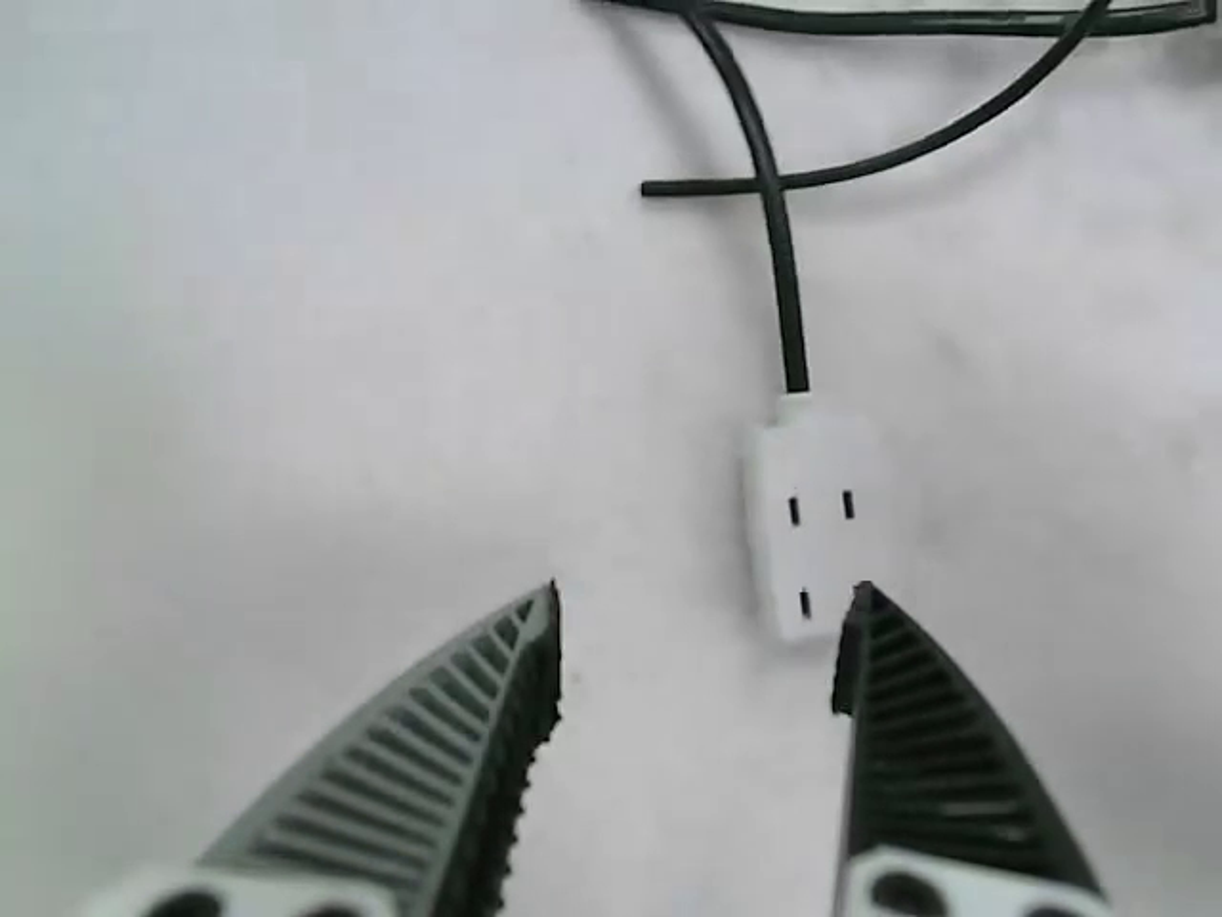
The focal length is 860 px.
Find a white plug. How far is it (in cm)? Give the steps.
Position in the image: (816, 469)
Opposite edges: (814, 399), (823, 634)
Apparent span = sqrt((823 - 814)**2 + (634 - 399)**2) = 235 px
Actual span ~ 5.8 cm
Depth = focal length * actual span / apparent span = 860 * 5.8 / 235 = 21.2 cm
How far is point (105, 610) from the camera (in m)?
0.25
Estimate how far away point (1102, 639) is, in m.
0.20
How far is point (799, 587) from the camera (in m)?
0.21
